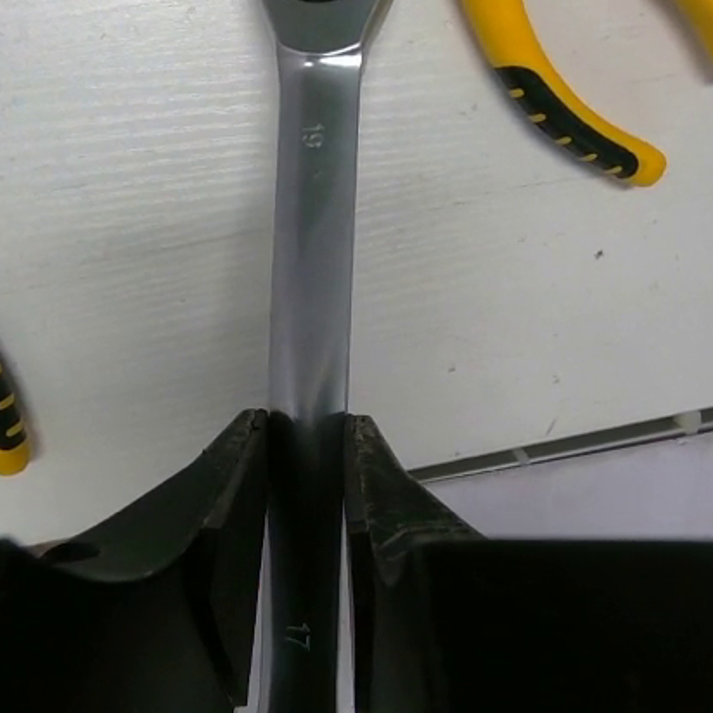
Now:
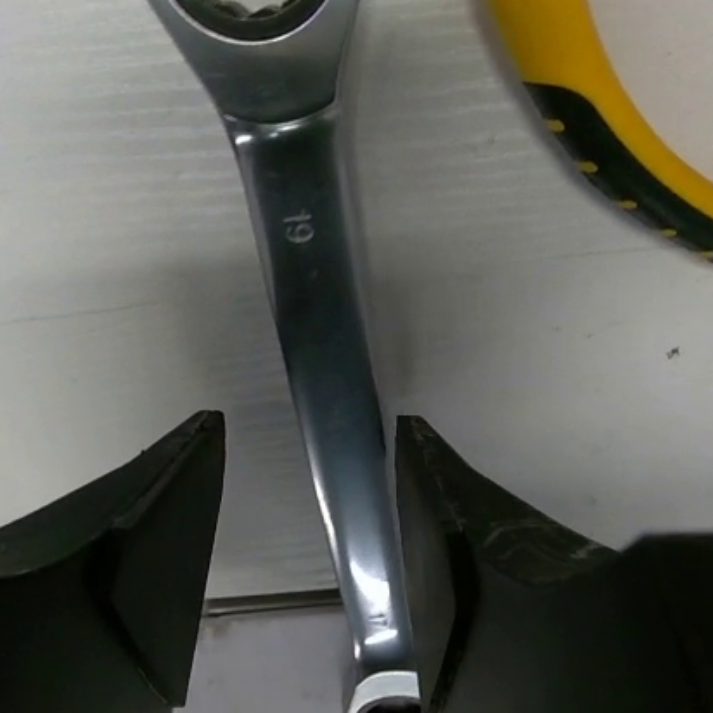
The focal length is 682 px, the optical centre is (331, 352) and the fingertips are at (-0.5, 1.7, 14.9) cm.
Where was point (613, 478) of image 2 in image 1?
[568, 358]
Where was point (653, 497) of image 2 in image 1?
[596, 372]
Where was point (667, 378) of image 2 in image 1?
[594, 274]
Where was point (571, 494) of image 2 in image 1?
[540, 375]
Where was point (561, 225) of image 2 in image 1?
[522, 163]
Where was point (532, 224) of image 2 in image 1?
[501, 164]
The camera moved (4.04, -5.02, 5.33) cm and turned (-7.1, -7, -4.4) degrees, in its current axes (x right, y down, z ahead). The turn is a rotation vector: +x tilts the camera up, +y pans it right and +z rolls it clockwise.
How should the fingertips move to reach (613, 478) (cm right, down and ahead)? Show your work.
In image 1: (568, 358)
Lens distortion: small
With the camera's turn undone = (568, 358) rotated by (7.1, 7, 4.4) degrees = (670, 294)
Disparity in y = 294 - 478 = -184 px
Pixels from centre = 294 - 352 = -58 px
Depth = (focal length * move down - pixels from centre * move ahead) / disparity = (682 * (-5.02) - (-58) * 5.33) / (-184) = (-3423.64 - (-309.14)) / (-184) = -3114.5 / (-184) = 16.9 cm
Right of the camera = (x - centre x) * depth / focal length = (613 - 331) * 16.9 / 682 = 7.0 cm
Down from the camera = (y - centre y) * depth / focal length = (478 - 352) * 16.9 / 682 = 3.1 cm
From the fingertips = (right, down, depth) - fingertips = (7.0, 3.1, 16.9) - (-0.5, 1.7, 14.9) = (7.5, 1.4, 2.0) cm
Is that point where the fingertips would close? no
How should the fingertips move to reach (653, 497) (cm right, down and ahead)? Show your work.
In image 1: (596, 372)
Lens distortion: small
With the camera's turn undone = (596, 372) rotated by (7.1, 7, 4.4) degrees = (699, 311)
Disparity in y = 311 - 497 = -186 px
Pixels from centre = 311 - 352 = -41 px
Depth = (focal length * move down - pixels from centre * move ahead) / disparity = (682 * (-5.02) - (-41) * 5.33) / (-186) = (-3423.64 - (-218.53)) / (-186) = -3205.11 / (-186) = 17.2 cm
Right of the camera = (x - centre x) * depth / focal length = (653 - 331) * 17.2 / 682 = 8.1 cm
Down from the camera = (y - centre y) * depth / focal length = (497 - 352) * 17.2 / 682 = 3.7 cm
From the fingertips = (right, down, depth) - fingertips = (8.1, 3.7, 17.2) - (-0.5, 1.7, 14.9) = (8.6, 2.0, 2.3) cm
Is that point where the fingertips would close? no
